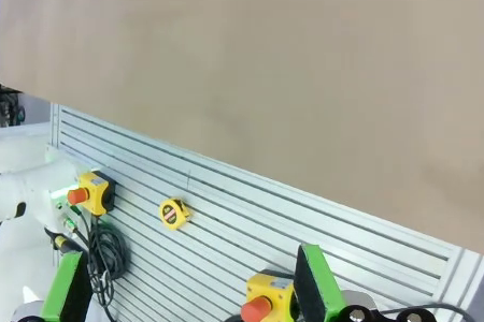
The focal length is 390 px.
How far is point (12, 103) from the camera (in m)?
3.01
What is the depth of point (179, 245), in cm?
78.1
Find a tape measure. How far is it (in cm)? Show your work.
Position in the image: (175, 214)
Edge pixels: (165, 200), (181, 224)
Apparent size = sqrt((181 - 165)^2 + (224 - 200)^2) = 29 px
Real size: about 5.7 cm
Distance = focal length * real size / apparent size = 390 * 5.7 / 29 = 76.7 cm
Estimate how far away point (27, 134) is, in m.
2.04
